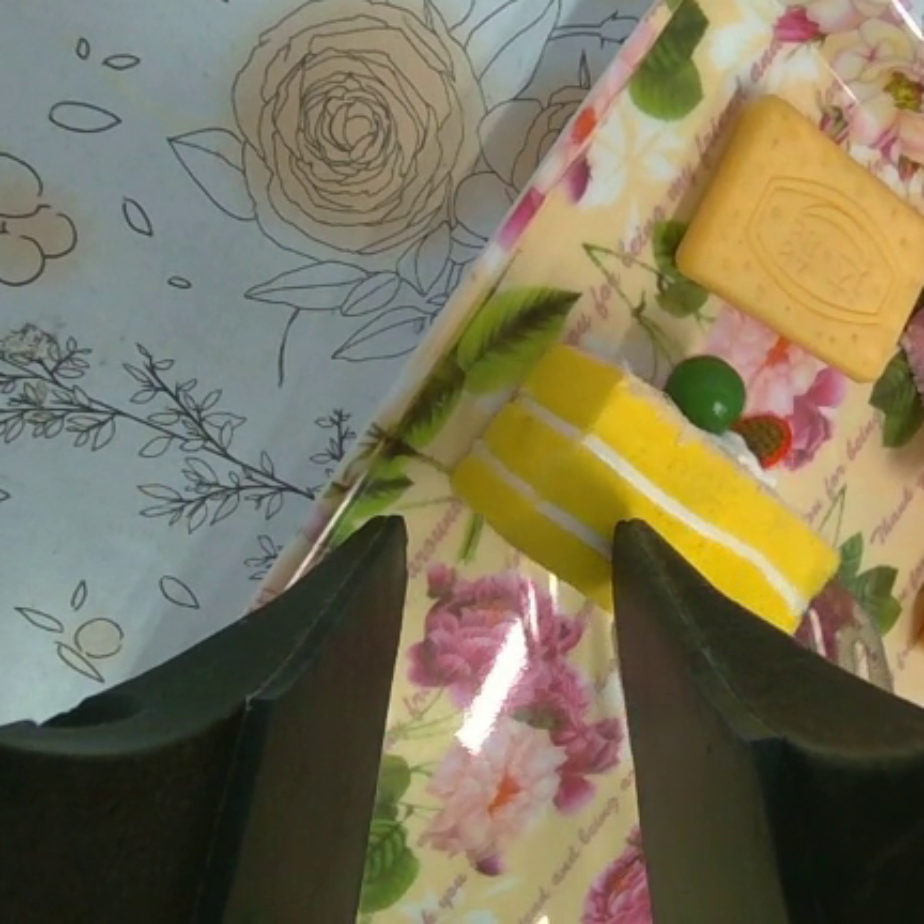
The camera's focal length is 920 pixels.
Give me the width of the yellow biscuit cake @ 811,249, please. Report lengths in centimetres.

3.5 cm.

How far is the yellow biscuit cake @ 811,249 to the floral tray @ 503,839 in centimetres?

13.5 cm.

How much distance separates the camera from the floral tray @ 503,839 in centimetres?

19.3 cm.

